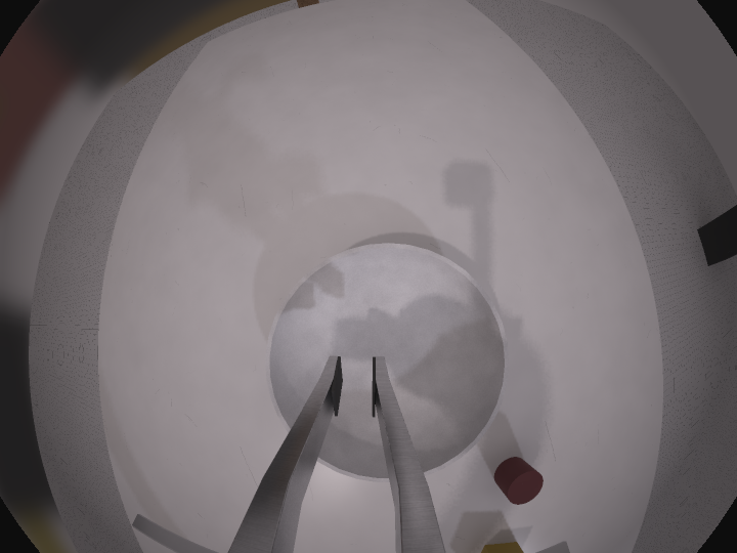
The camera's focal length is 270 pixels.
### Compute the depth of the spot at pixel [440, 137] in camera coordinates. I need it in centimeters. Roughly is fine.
23

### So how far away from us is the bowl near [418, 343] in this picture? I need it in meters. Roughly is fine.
0.18

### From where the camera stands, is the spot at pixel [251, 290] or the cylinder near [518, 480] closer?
cylinder near [518, 480]

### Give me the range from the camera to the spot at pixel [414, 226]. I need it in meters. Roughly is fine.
0.21

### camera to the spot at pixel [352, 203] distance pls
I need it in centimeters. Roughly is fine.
22

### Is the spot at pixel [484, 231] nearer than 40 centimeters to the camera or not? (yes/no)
Yes.

